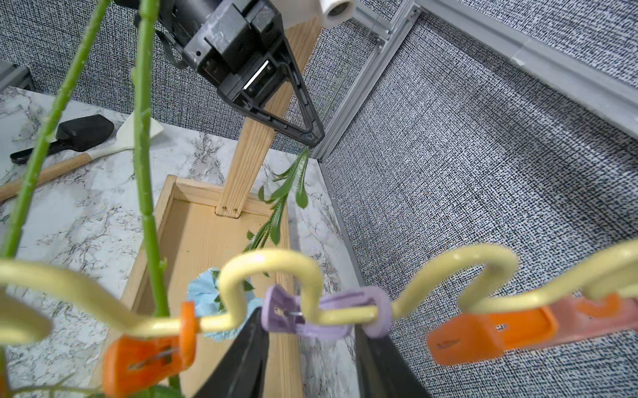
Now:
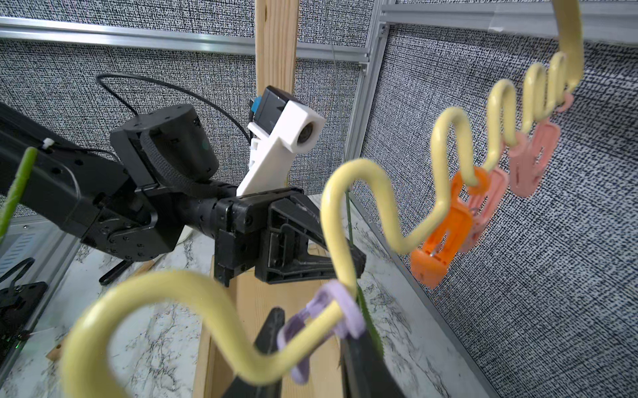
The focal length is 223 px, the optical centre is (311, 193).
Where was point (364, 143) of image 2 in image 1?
[352, 122]
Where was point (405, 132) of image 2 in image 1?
[395, 126]
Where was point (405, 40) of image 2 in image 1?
[429, 35]
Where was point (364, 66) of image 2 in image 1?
[382, 42]
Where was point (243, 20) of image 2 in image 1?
out of view
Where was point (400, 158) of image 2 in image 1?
[381, 149]
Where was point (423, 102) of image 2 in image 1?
[423, 104]
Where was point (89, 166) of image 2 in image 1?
moved
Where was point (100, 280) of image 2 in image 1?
[12, 155]
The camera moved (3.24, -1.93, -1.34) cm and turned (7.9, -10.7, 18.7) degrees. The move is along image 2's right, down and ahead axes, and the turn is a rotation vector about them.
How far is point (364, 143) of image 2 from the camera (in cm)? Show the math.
Match in image 1: (352, 122)
Lens distortion: small
Corrected for the turn = (352, 122) rotated by (-7.9, 10.7, -18.7) degrees = (373, 136)
Parallax in x = 373 - 364 = 9 px, too small to triangulate
Estimated depth: about 72.1 cm
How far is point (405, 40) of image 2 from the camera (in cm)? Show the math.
Match in image 1: (429, 35)
Lens distortion: small, but non-square pixels can throw off triangulation
Estimated depth: about 52.0 cm
